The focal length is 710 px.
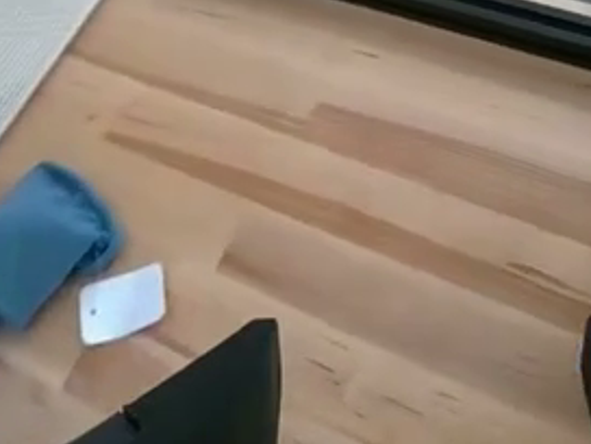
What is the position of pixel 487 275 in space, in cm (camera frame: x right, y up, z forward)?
(9.8, -2.7, 34.7)

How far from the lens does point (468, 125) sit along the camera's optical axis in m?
0.384

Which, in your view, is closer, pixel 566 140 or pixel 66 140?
pixel 566 140

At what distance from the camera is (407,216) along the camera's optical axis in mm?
373

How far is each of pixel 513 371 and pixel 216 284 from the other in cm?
16.3

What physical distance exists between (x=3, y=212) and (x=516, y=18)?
12.20 inches

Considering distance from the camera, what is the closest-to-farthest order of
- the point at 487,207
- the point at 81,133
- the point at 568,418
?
the point at 568,418 → the point at 487,207 → the point at 81,133

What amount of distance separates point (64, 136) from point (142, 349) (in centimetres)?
15.6

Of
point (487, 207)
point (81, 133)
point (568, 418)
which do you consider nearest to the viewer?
point (568, 418)

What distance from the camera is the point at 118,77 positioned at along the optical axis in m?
0.468

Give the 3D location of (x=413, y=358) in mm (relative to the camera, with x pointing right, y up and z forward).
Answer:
(59, -67, 342)

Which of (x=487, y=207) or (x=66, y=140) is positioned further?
(x=66, y=140)

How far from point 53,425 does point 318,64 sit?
250 mm

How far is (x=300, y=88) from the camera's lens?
0.425 meters

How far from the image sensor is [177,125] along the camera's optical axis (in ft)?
1.442

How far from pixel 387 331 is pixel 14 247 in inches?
8.27

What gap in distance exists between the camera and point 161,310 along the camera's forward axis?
392mm

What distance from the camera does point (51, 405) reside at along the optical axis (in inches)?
15.27

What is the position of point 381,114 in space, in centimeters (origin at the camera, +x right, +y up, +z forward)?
(5.0, 6.2, 40.2)

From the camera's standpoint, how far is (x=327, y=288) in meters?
0.370

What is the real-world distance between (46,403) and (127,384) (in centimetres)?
4.6

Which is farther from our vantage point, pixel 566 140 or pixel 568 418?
pixel 566 140

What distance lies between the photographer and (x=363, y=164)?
393mm
